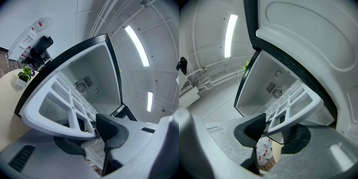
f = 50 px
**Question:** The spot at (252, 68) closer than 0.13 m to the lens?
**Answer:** No.

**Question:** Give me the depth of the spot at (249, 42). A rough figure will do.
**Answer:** 2.2 m.

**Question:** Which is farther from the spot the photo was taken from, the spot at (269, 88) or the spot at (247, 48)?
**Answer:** The spot at (247, 48).

